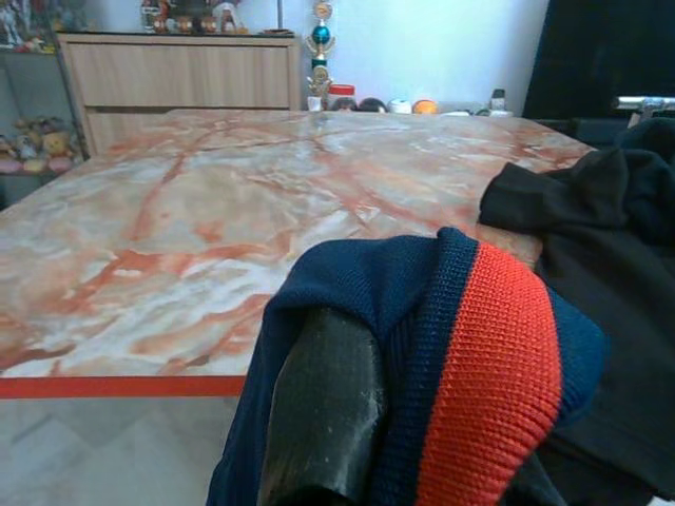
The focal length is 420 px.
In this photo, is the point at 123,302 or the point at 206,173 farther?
the point at 206,173

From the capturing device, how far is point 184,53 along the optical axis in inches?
43.31

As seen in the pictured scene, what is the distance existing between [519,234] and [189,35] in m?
1.06

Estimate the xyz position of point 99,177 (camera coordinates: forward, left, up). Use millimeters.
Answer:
(497, 284, 94)

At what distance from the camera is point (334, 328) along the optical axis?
0.07 m

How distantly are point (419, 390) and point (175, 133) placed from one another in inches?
29.14

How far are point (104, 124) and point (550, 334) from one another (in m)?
1.38

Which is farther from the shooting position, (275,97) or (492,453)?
(275,97)

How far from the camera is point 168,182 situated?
48.6cm

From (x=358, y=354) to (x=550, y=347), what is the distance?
0.092ft

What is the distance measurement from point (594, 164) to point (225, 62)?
3.341 feet

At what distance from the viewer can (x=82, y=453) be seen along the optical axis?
34.20 inches

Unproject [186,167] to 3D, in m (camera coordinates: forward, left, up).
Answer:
(0.539, 0.196, 0.114)

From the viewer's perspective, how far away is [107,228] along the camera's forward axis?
0.38 m

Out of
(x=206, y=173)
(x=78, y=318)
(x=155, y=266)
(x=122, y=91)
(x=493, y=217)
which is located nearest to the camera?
(x=78, y=318)

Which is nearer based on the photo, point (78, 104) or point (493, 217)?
point (493, 217)

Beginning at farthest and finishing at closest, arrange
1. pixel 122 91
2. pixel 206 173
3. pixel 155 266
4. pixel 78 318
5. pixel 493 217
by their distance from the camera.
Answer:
pixel 122 91, pixel 206 173, pixel 493 217, pixel 155 266, pixel 78 318

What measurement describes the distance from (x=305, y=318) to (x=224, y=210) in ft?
1.17

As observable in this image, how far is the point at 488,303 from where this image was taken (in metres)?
0.07

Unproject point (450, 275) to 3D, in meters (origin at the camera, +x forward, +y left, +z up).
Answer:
(0.069, -0.018, -0.003)

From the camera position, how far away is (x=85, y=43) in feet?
3.54

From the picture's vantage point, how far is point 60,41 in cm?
107.8

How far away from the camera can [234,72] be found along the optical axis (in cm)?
112.8
